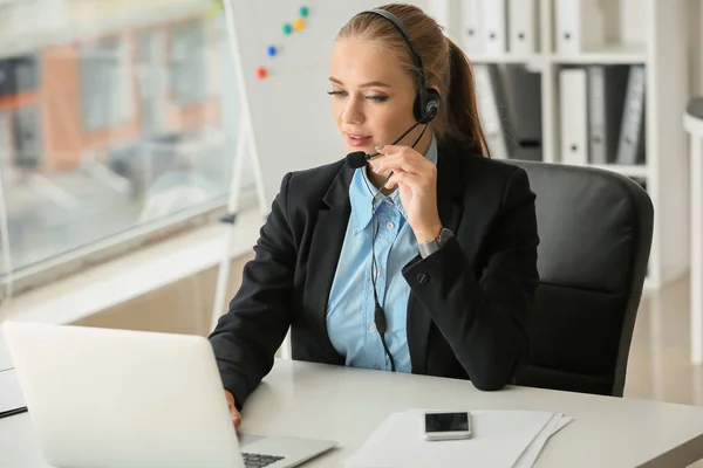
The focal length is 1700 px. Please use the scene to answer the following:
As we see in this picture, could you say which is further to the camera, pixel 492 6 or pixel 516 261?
pixel 492 6

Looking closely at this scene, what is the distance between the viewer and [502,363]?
243 cm

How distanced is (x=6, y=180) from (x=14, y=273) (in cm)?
29

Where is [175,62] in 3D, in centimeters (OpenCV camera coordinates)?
(-59, -58, 573)

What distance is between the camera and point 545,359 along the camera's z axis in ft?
9.09

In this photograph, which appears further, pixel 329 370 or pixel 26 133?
pixel 26 133

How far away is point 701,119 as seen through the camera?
4884mm

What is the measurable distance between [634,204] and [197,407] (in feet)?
3.25

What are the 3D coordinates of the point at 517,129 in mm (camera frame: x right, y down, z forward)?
(620, -392, 6349)

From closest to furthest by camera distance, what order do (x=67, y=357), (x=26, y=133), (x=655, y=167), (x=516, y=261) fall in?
(x=67, y=357), (x=516, y=261), (x=26, y=133), (x=655, y=167)

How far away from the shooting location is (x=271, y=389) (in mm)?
2502

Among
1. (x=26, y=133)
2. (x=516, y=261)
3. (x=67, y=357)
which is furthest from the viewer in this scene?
(x=26, y=133)

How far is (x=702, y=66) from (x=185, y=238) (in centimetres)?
201

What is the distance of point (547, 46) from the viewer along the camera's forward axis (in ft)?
20.0

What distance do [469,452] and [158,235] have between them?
12.7ft

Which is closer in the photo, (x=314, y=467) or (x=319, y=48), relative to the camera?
(x=314, y=467)

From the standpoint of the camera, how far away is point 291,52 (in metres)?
5.01

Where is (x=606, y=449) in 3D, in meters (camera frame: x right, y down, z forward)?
(0.31, 0.26, 2.07)

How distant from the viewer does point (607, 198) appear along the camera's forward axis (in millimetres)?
2699

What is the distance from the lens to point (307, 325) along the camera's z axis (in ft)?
8.89

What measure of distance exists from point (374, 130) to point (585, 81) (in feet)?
11.5

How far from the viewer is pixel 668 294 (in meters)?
6.01

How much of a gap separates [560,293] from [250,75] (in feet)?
7.55
